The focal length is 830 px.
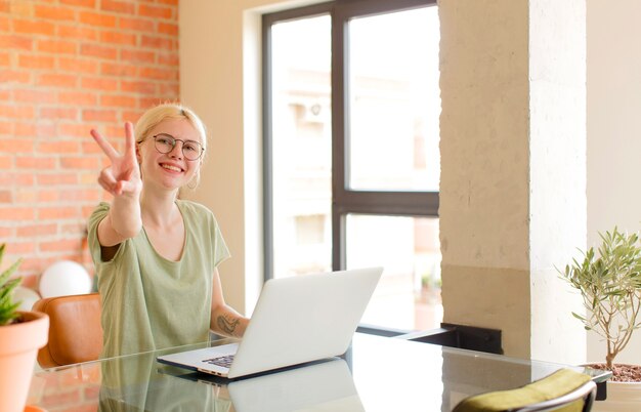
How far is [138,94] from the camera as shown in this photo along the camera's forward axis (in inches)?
170

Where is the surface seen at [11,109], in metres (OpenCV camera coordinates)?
(-1.43, -0.45, 3.83)

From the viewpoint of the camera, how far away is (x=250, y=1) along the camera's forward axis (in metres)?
4.16

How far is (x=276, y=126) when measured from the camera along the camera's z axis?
432 cm

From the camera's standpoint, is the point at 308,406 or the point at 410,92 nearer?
the point at 308,406

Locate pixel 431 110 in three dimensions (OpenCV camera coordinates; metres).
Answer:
(0.53, -0.46, 3.93)

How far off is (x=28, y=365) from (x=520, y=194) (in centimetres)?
168

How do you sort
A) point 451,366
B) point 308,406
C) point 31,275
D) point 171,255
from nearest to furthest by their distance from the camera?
point 308,406 < point 451,366 < point 171,255 < point 31,275

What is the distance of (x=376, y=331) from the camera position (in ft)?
12.9

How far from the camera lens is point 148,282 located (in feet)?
7.38

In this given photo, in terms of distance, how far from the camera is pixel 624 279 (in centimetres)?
224

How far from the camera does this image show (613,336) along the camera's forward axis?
278 cm

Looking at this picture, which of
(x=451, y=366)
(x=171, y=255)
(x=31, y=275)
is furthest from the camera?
(x=31, y=275)

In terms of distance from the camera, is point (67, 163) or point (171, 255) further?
point (67, 163)

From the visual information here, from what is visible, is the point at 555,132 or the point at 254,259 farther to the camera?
the point at 254,259

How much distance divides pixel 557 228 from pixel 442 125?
48 cm

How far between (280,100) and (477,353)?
260cm

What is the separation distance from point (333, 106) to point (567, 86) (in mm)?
1557

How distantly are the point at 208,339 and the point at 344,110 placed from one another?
71.8 inches

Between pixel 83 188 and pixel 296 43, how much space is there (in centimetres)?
131

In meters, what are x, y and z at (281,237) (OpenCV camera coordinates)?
(-0.21, 0.16, 4.36)

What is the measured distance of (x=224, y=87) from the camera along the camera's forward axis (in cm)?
430

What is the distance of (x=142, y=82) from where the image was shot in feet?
14.3
